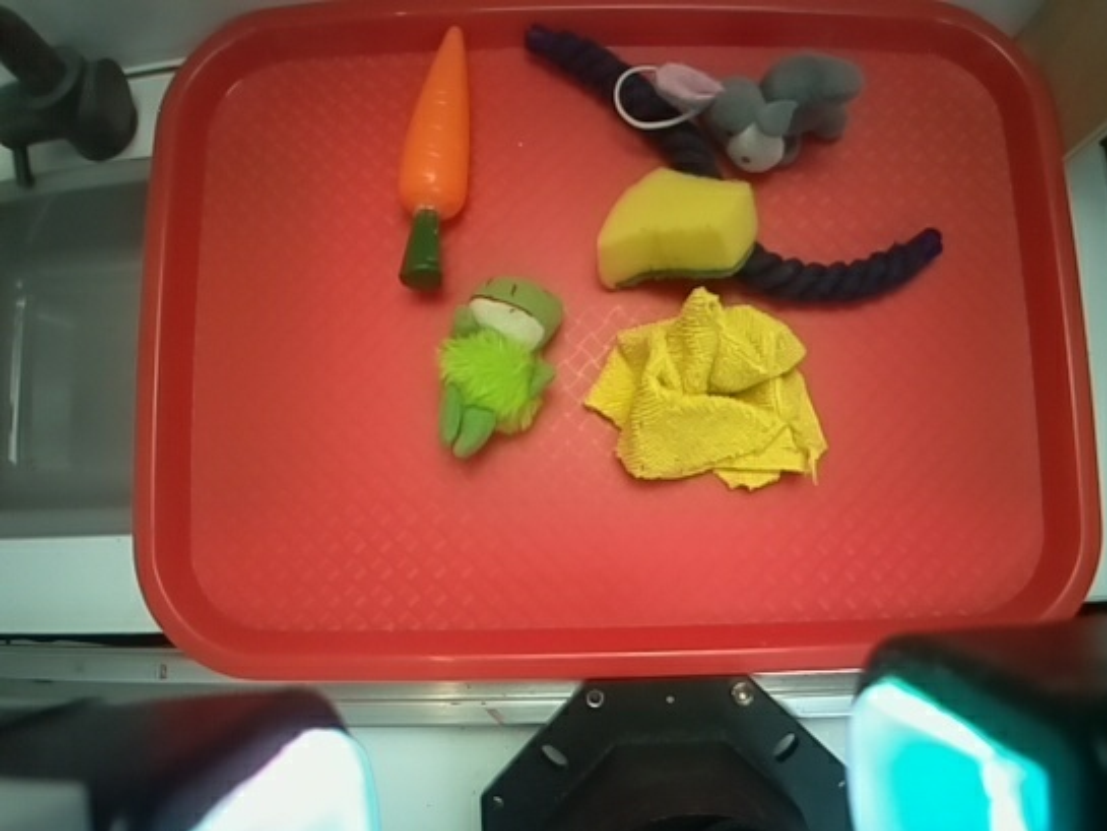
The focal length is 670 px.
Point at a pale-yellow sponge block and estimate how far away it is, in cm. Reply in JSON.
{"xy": [675, 226], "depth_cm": 24.9}
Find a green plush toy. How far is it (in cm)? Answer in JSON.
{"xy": [492, 366], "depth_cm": 25.4}
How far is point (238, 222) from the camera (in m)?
0.287
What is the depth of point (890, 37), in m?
0.295
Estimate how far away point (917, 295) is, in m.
0.293
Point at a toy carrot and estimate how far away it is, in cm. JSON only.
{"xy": [433, 141], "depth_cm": 26.8}
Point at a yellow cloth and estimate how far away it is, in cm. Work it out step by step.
Location: (709, 393)
Edge pixels: (605, 418), (800, 371)
Size in pixels = sqrt((800 - 605)**2 + (418 - 371)**2) = 201 px
Physical size ~ 8.3 cm
Depth = focal length * physical size / size in pixels = 670 * 8.3 / 201 = 27.7 cm
